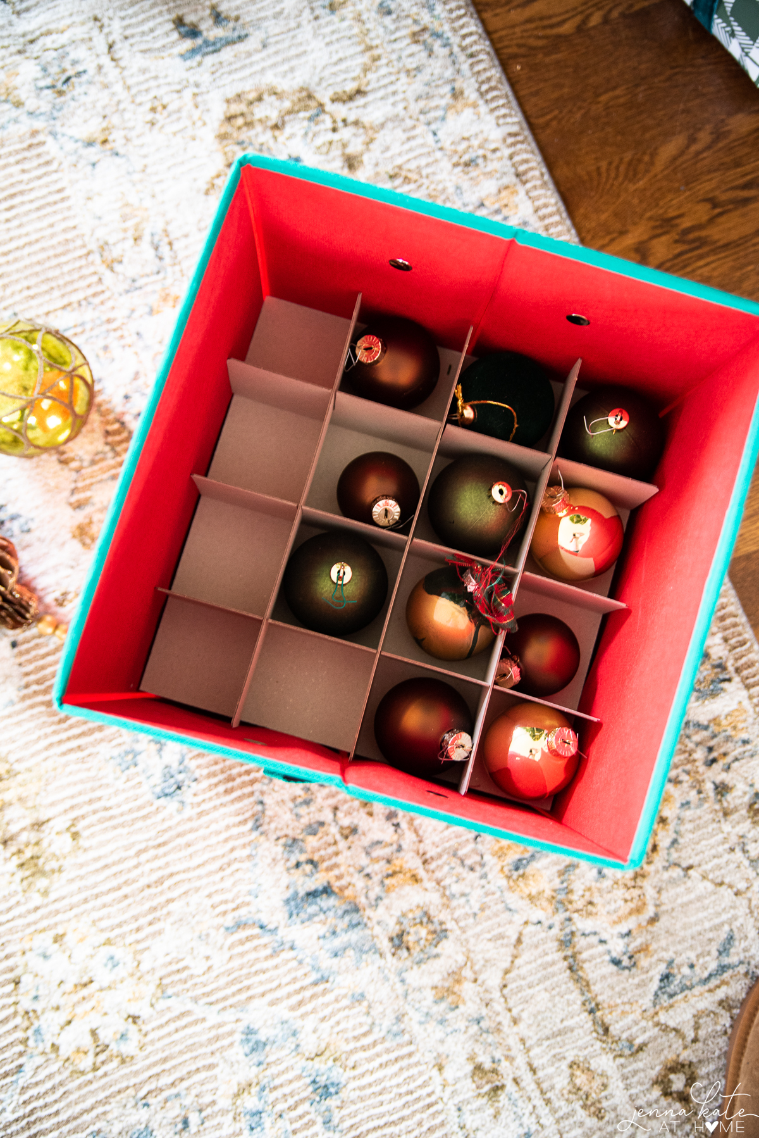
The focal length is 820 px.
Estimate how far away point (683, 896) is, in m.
0.716
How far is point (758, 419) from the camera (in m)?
0.515
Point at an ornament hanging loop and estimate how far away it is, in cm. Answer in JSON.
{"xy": [470, 412], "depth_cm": 59.6}
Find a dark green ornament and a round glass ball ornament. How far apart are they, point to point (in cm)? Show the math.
Dark green ornament: at (504, 399), depth ≈ 59.3 cm
Round glass ball ornament: at (334, 583), depth ≈ 56.2 cm
Offset across the image ≈ 18.0 cm
Depth offset = 59.3 − 56.2 = 3.1 cm
Distance = √(offset across the image² + depth offset²) = √(18.0² + 3.1²) = 18.3 cm
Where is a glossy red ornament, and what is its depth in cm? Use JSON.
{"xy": [424, 727], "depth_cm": 56.4}
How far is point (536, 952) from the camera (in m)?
0.702
